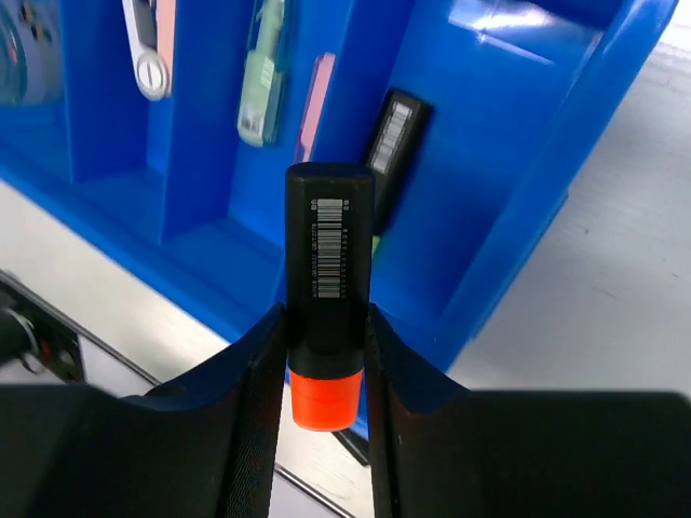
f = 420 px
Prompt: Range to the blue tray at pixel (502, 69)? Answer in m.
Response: 0.184 metres

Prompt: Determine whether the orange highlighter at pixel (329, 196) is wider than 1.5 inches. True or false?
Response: false

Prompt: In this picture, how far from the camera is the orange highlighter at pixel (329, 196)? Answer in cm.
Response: 12.0 centimetres

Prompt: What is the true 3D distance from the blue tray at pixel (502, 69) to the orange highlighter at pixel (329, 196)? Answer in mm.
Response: 118 millimetres

